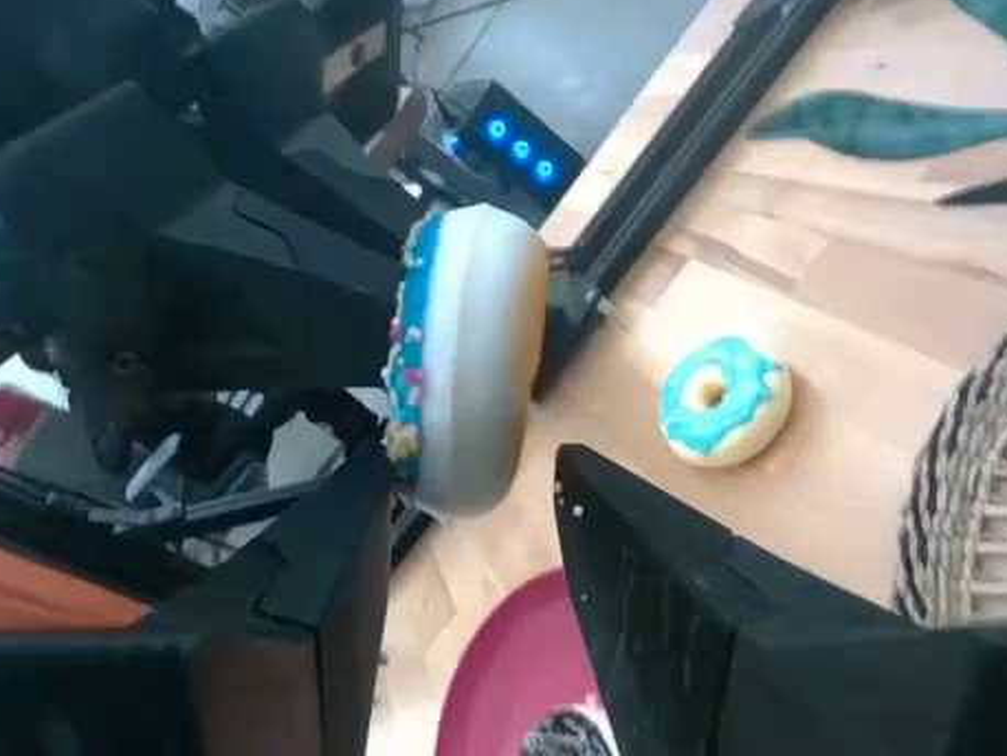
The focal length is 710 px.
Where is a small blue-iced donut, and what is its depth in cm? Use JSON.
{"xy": [726, 392], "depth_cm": 42.1}
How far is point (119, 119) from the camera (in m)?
0.116
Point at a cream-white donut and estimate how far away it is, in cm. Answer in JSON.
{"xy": [469, 326], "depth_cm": 9.8}
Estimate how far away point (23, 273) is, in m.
0.113
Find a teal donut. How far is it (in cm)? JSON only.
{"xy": [698, 427], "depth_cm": 42.7}
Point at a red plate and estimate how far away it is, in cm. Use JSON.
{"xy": [522, 675], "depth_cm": 46.6}
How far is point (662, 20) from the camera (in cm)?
273.1
